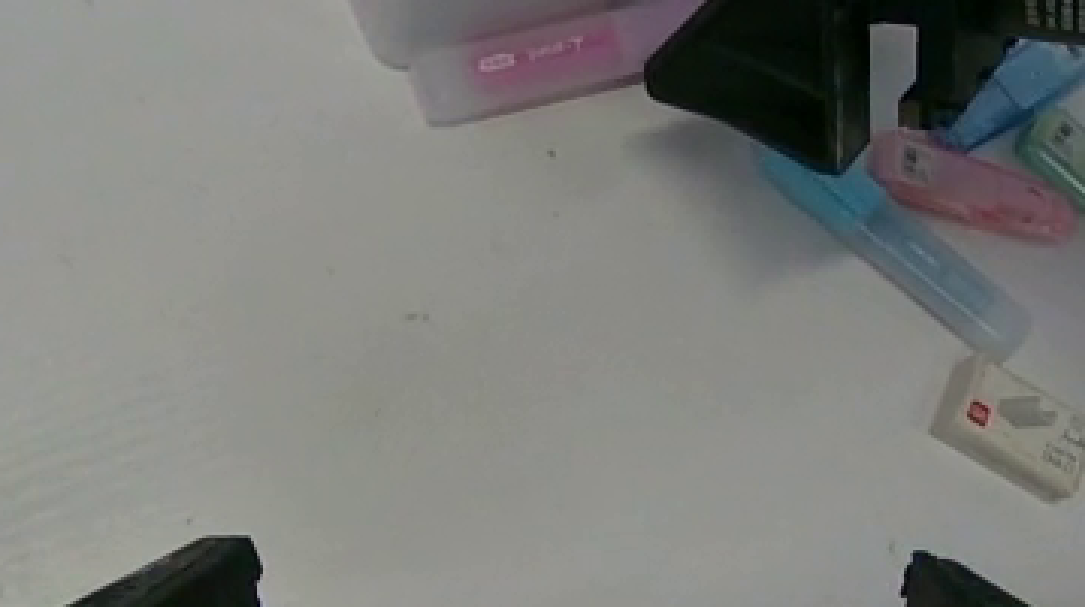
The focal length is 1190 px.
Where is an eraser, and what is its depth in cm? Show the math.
Position in the image: (1020, 430)
Opposite edges: (948, 390), (1082, 466)
Apparent span = √((1082 − 948)² + (466 − 390)²) = 154 px
Real span ≈ 5.6 cm
Depth = focal length × real span ÷ apparent span = 1190 × 5.6 ÷ 154 = 43.3 cm
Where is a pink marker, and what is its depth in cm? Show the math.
Position in the image: (548, 64)
Opposite edges: (559, 25), (577, 95)
Apparent span = √((577 − 559)² + (95 − 25)²) = 72 px
Real span ≈ 2.5 cm
Depth = focal length × real span ÷ apparent span = 1190 × 2.5 ÷ 72 = 41.3 cm
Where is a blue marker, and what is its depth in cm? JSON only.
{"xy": [850, 203], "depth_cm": 41.8}
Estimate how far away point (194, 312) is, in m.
0.36
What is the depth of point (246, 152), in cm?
38.0
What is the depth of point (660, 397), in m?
0.40
